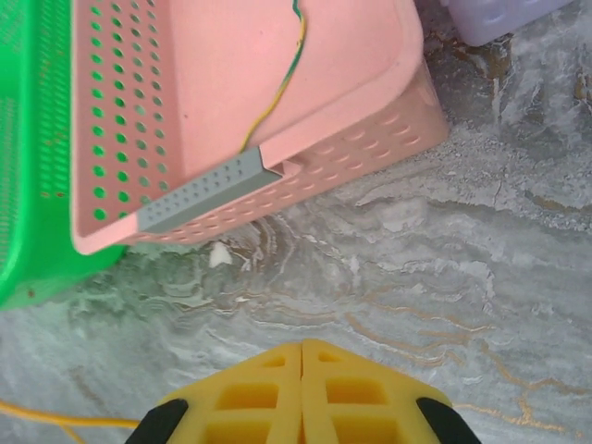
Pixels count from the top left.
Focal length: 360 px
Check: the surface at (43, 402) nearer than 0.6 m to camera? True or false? true
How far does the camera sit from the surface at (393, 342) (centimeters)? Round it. 18 cm
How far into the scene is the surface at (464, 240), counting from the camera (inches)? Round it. 7 in
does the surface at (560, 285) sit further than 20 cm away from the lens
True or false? false
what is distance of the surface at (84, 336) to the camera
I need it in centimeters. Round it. 34 cm
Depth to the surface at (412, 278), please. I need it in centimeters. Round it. 18 cm
